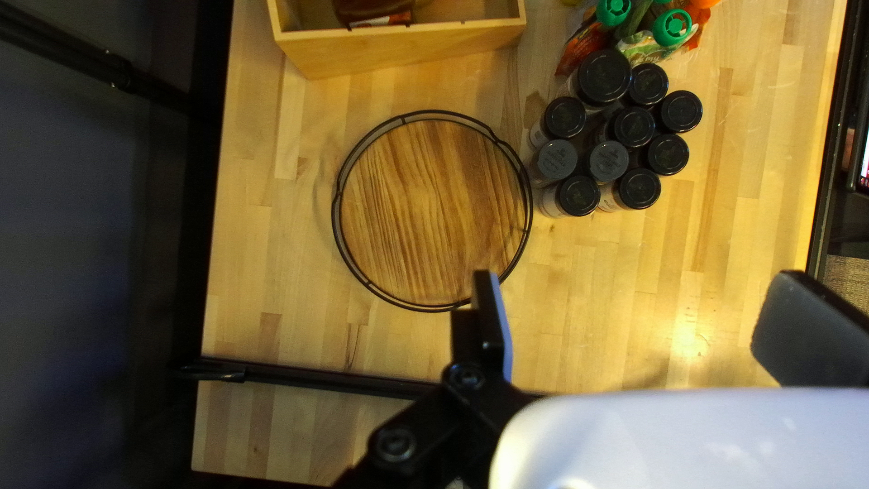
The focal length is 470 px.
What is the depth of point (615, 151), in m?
0.494
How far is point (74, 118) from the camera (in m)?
0.571
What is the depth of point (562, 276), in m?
0.613
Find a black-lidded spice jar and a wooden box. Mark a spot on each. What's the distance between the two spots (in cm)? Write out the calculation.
Black-lidded spice jar: pixel (571, 196), depth ≈ 50.0 cm
Wooden box: pixel (460, 27), depth ≈ 51.6 cm
Gap in the image plane ≈ 21.9 cm
Depth gap = 51.6 - 50.0 = 1.6 cm
Straight-line distance = √(gap in the image plane² + depth gap²) = √(21.9² + 1.6²) = 22.0 cm
